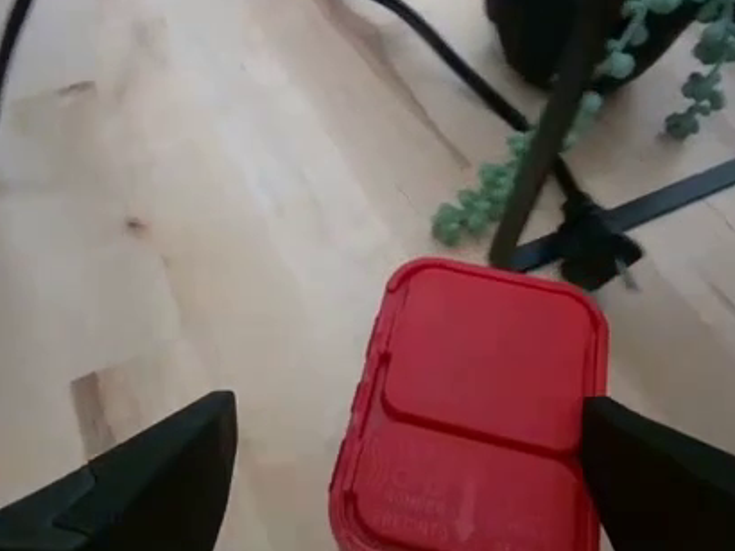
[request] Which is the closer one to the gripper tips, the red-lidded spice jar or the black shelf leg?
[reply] Should be the red-lidded spice jar.
